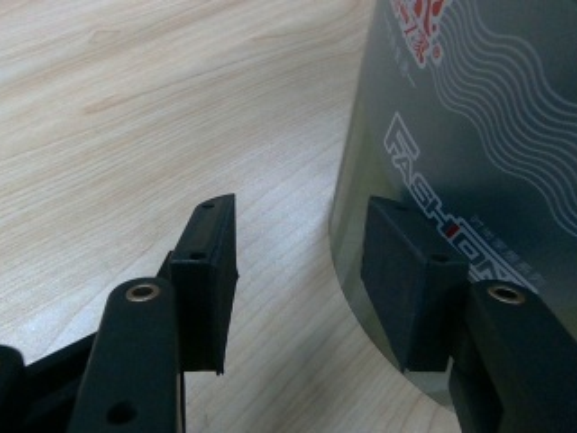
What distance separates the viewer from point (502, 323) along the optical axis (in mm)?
65

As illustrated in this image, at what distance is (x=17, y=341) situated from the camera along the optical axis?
0.14m

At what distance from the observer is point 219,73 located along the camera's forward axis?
23.3cm

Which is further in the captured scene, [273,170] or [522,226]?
[273,170]

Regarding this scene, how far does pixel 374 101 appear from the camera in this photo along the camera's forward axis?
10.0 centimetres

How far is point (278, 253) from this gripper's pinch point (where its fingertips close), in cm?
6.1

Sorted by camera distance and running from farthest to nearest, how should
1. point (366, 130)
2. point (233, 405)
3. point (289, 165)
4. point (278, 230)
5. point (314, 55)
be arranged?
point (314, 55), point (289, 165), point (278, 230), point (233, 405), point (366, 130)

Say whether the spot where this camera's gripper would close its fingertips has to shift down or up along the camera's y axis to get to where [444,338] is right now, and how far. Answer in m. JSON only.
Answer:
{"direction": "down", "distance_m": 0.017}

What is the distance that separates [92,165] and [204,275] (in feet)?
0.47

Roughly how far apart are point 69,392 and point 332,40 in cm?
25.8

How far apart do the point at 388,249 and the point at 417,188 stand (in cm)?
1.7

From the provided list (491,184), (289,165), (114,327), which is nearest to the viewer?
(114,327)

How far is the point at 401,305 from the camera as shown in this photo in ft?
0.28

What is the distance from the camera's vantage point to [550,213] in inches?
3.45

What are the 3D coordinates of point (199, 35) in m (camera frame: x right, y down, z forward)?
(-0.058, -0.118, 0.251)

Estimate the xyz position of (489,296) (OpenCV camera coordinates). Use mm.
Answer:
(36, 14, 71)

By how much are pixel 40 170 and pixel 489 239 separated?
0.19 meters

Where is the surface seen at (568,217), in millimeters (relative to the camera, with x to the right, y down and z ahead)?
(59, 0, 86)

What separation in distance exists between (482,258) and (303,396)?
87 millimetres

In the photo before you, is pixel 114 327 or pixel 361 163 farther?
pixel 361 163

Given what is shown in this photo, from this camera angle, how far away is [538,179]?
0.241ft

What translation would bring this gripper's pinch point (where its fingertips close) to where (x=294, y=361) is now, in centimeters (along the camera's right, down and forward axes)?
(0.0, 4.8, 3.7)

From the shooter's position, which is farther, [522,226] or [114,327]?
[522,226]

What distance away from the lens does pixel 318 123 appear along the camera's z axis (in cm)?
22.0

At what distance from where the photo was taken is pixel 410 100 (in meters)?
0.09

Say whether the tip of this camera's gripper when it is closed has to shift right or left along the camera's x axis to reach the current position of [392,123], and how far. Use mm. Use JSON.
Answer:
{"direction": "right", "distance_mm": 22}

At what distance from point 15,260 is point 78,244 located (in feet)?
0.08
